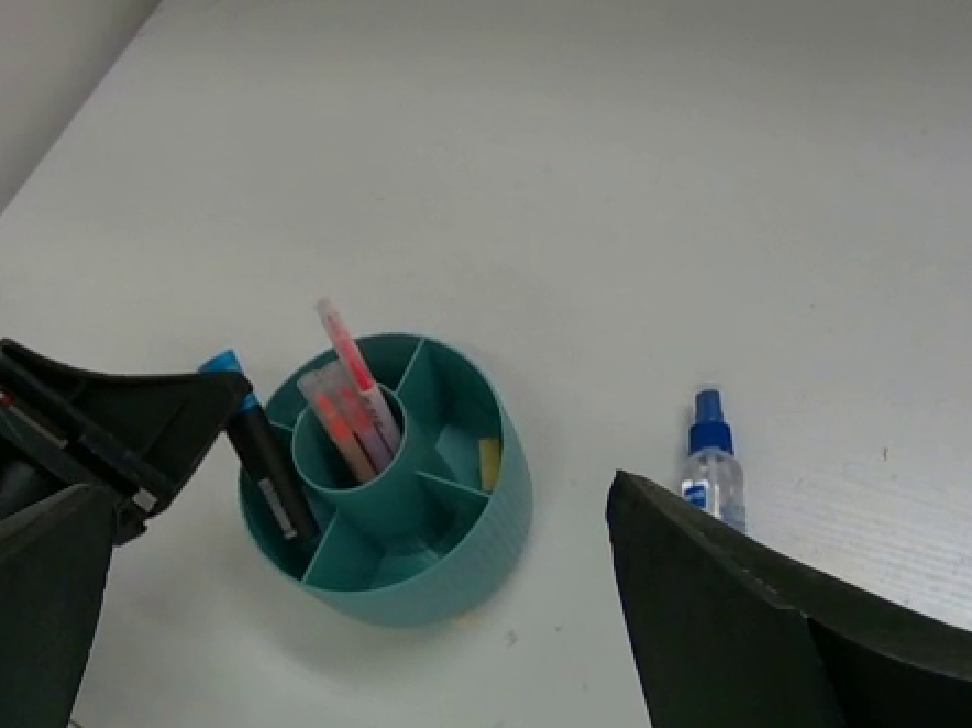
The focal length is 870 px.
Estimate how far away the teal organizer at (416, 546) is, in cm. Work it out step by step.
Real size ~ 14.7 cm
Edge pixels: (254, 538), (516, 433)
Apparent size = sqrt((516 - 254)**2 + (538 - 433)**2) = 282 px
Distance = focal length * real size / apparent size = 870 * 14.7 / 282 = 45.4 cm
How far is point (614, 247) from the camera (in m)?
0.574
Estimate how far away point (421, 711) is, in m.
0.471
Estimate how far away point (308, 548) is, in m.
0.474
